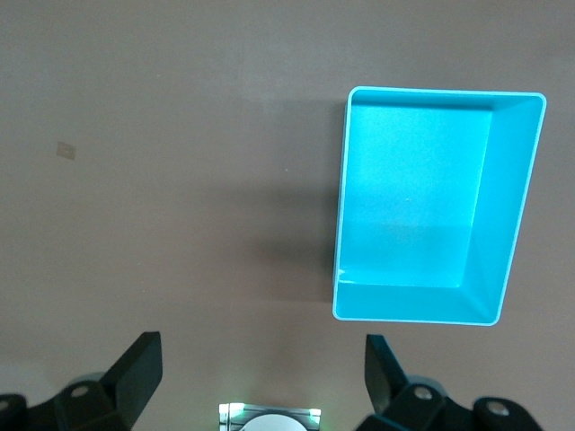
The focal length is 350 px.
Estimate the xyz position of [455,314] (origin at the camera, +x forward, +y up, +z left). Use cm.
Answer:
(51.9, -14.7, -24.8)

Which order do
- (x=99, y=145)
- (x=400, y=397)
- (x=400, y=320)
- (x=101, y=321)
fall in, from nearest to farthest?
1. (x=400, y=397)
2. (x=400, y=320)
3. (x=99, y=145)
4. (x=101, y=321)

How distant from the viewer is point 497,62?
0.498 m

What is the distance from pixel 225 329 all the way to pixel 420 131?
469 millimetres

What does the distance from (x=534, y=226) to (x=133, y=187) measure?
0.656m

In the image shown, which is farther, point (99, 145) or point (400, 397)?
point (99, 145)

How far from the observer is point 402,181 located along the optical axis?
55.0cm

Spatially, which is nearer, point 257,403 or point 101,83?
point 101,83

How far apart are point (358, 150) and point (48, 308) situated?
61.7 centimetres

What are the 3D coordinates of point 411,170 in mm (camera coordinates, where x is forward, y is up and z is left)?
(544, 73, -190)

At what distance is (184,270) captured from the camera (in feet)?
1.970

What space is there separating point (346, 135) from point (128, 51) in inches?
13.69

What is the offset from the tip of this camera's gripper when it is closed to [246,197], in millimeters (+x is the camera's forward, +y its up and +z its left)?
(399, 92, 59)

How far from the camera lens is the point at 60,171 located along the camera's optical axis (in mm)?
560

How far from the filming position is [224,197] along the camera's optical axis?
0.564 m

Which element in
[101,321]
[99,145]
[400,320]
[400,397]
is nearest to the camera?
[400,397]

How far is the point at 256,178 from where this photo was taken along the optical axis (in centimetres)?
55.4

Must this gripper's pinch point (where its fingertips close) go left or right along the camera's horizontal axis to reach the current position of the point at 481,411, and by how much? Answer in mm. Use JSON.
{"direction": "right", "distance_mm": 64}

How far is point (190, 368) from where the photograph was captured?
65.4 cm

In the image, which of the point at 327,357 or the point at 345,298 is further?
the point at 327,357

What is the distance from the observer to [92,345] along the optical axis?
647mm

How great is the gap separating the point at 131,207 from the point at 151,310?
19.0 centimetres

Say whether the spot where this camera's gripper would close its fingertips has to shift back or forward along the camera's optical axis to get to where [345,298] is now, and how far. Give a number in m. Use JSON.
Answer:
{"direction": "forward", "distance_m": 0.389}

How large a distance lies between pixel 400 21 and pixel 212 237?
0.433m

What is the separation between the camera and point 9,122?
541 mm

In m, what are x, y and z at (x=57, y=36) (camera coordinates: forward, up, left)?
(0.506, 0.266, 0.341)

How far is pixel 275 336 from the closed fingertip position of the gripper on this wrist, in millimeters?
492
